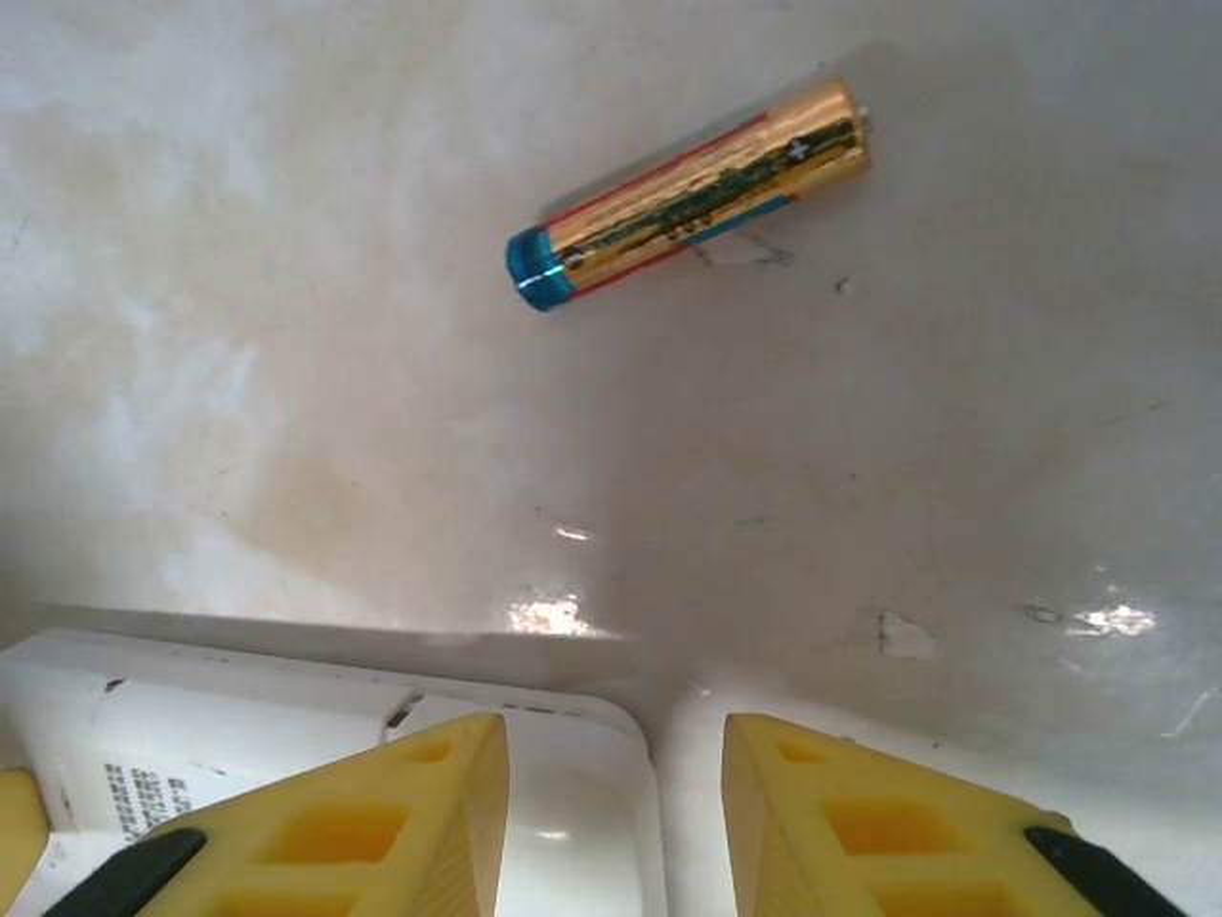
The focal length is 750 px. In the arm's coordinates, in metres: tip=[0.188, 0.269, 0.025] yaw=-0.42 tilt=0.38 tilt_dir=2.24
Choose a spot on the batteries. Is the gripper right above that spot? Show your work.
Batteries: at (692, 191)
Where the gripper would land: (655, 678)
Gap right in the picture ≈ 0.006 m
Gap up in the picture ≈ 0.065 m
Picture right, in the arm's axes = (cos(yaw), sin(yaw)) = (cos(-0.42), sin(-0.42)) = (0.913, -0.408)
Picture up, in the arm's axes = (-sin(yaw), cos(yaw)) = (0.408, 0.913)
Move = gap right · picture right + gap up · picture up = 0.006 · (0.913, -0.408) + 0.065 · (0.408, 0.913) = (0.032, 0.057) m
Goal = tip + move = (0.188, 0.269) + (0.032, 0.057) = (0.220, 0.326) m
Length of the move = √(0.032² + 0.057²) = 0.065 m
Lined up (within 0.02 m)? 0.065 ≥ 0.02, so no
